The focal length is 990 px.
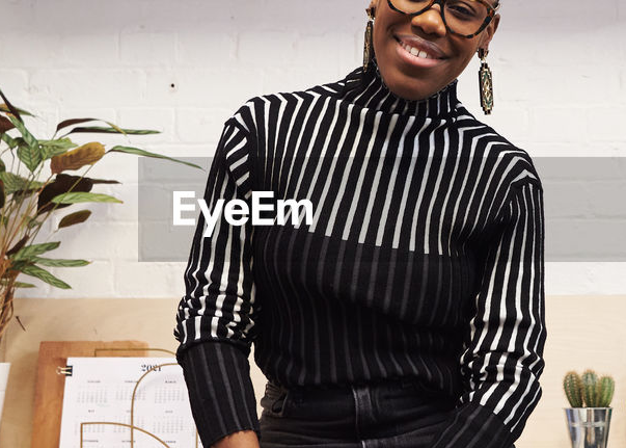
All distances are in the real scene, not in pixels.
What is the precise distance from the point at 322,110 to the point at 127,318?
0.98 metres

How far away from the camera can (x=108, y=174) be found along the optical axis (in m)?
2.23

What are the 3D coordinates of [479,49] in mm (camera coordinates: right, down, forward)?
(228, -239, 1345)

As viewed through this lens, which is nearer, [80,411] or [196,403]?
[196,403]

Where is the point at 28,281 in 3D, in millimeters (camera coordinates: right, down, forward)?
(-650, 130, 2275)

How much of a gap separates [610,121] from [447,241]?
3.43 ft

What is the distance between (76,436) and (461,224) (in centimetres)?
103

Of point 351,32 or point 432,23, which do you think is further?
point 351,32

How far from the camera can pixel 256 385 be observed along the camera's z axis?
210cm

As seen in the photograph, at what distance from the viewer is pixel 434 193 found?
133cm

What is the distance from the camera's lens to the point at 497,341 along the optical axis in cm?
129

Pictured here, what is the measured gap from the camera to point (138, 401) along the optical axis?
2.00 meters

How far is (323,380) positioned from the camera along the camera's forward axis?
1.27 meters

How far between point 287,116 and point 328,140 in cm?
7

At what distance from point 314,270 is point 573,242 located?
3.57ft

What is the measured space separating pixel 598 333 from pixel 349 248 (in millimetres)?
1032

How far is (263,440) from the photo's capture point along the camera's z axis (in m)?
1.33

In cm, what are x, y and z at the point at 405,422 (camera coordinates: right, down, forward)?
(12, 25, 127)

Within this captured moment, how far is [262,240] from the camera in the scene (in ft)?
4.27

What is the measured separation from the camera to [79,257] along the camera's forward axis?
222cm
